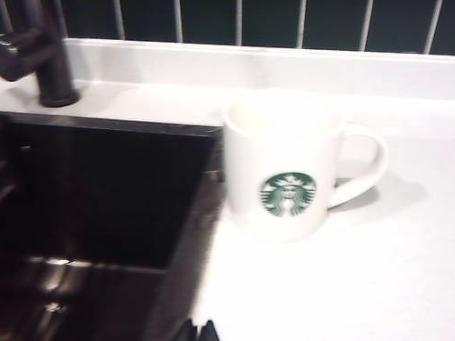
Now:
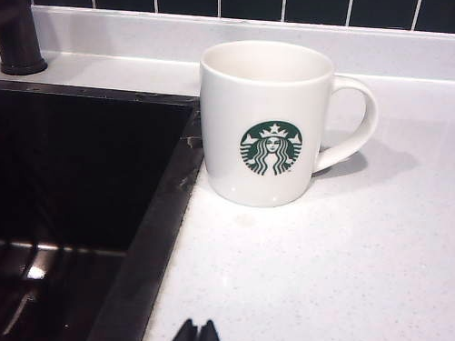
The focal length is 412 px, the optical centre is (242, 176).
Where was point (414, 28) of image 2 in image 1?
[429, 52]
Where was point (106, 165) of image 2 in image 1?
[136, 190]
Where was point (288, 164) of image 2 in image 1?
[303, 207]
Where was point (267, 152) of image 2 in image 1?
[284, 198]
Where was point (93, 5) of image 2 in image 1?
[122, 37]
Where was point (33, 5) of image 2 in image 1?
[66, 38]
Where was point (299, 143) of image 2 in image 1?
[313, 189]
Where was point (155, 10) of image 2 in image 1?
[180, 40]
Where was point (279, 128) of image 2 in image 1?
[295, 178]
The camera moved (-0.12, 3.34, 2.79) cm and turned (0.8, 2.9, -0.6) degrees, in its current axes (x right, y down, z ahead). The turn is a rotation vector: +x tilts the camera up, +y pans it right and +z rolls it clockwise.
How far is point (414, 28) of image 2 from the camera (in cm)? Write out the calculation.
In image 1: (429, 52)
Lens distortion: small
Without the rotation = (429, 52) rotated by (-0.8, -2.9, 0.6) degrees = (405, 63)
Parallax in y = 63 - 28 = 35 px
Pixels from centre = 63 - 176 = -113 px
Depth = (focal length * move down - pixels from centre * move ahead) / parallax = (412 * 3.34 - (-113) * 2.79) / 35 = (1376.08 - (-315.27)) / 35 = 1691.35 / 35 = 48.3 cm
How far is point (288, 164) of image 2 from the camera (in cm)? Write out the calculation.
In image 1: (303, 207)
Lens distortion: small
Without the rotation = (303, 207) rotated by (-0.8, -2.9, 0.6) degrees = (282, 213)
Parallax in y = 213 - 164 = 49 px
Pixels from centre = 213 - 176 = 37 px
Depth = (focal length * move down - pixels from centre * move ahead) / parallax = (412 * 3.34 - 37 * 2.79) / 49 = (1376.08 - 103.23) / 49 = 1272.85 / 49 = 26.0 cm
